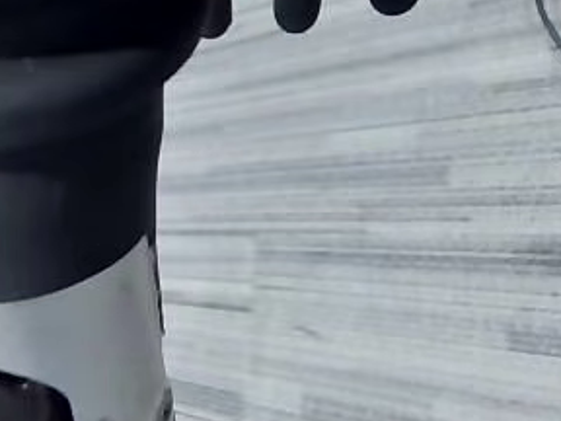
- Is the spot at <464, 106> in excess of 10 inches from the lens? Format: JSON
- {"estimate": true}
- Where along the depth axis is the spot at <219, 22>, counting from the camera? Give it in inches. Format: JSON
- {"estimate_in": 6.8}
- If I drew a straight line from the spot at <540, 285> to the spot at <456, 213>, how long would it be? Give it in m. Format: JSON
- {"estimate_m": 0.113}
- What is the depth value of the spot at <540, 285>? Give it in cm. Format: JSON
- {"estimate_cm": 66.4}
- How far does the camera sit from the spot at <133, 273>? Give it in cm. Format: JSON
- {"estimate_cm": 7.3}
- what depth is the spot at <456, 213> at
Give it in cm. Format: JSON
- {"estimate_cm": 71.8}
